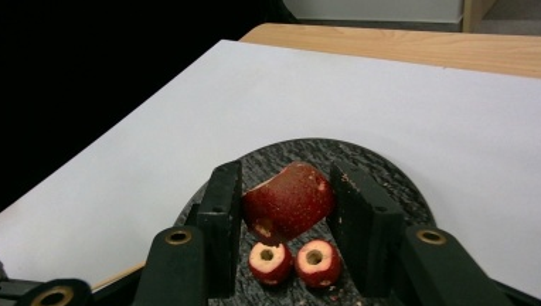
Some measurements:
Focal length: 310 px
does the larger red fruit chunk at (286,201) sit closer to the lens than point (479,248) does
Yes.
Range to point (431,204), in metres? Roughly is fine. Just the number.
0.23
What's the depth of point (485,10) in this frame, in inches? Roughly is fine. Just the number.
50
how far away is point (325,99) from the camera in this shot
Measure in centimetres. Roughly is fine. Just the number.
36
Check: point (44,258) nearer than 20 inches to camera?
Yes.
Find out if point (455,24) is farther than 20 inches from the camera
Yes.
